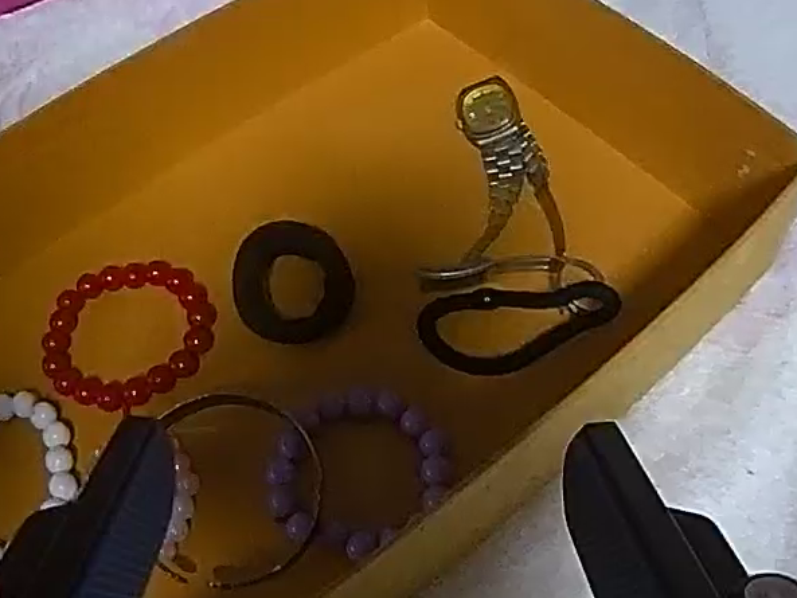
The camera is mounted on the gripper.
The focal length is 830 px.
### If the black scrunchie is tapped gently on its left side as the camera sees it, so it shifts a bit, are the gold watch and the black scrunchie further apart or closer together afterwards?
closer together

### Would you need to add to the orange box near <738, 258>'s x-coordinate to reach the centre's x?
no

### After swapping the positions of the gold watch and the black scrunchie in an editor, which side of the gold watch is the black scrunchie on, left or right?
right

